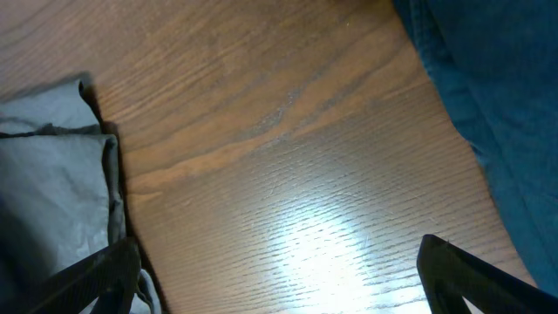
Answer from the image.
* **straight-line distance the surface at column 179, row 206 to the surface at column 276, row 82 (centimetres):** 15.0
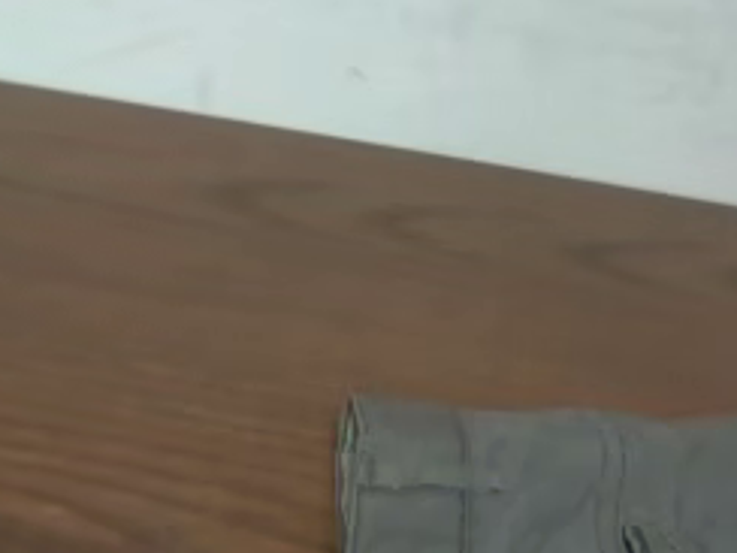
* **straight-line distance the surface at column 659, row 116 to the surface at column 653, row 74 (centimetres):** 2.8
